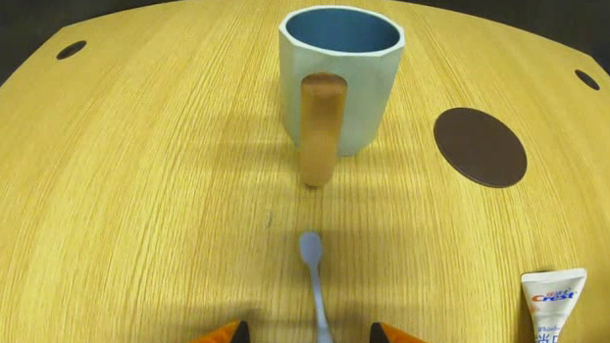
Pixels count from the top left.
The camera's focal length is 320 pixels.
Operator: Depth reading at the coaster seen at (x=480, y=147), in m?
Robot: 0.246
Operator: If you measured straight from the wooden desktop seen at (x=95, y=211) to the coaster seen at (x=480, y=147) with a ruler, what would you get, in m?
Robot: 0.325
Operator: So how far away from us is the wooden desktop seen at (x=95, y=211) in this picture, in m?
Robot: 0.205
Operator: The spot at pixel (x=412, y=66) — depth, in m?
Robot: 0.313
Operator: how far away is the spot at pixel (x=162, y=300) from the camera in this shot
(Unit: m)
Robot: 0.170
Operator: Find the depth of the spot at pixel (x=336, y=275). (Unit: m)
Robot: 0.182
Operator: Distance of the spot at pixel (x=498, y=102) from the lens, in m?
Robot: 0.287
